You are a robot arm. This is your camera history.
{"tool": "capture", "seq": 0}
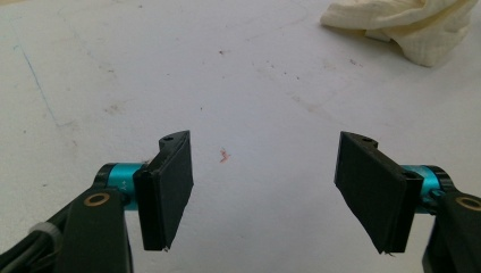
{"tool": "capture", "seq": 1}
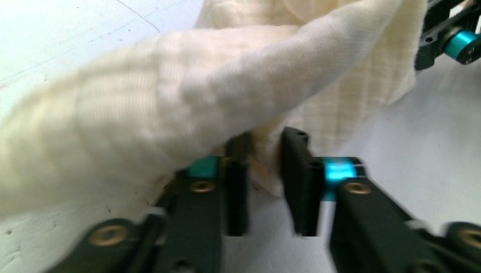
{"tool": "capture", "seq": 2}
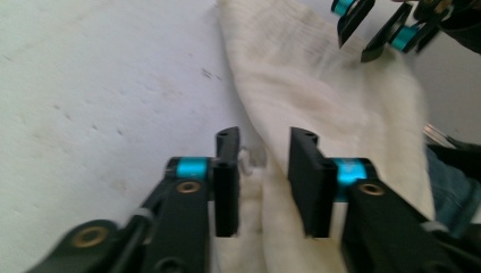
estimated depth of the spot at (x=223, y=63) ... 19.2 centimeters.
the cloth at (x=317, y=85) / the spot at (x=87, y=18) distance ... 18.3 centimeters.
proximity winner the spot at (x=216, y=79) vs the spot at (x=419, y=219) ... The spot at (x=419, y=219).
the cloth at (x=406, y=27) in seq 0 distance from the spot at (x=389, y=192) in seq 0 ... 27.8 centimeters.
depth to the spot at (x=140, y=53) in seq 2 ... 17.7 centimeters.
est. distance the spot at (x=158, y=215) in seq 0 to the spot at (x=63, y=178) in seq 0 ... 13.6 centimeters.
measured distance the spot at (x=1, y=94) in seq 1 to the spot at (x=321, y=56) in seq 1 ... 16.5 centimeters.
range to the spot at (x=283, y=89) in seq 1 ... 7.1 centimeters.
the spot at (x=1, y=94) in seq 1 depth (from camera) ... 13.2 centimeters.
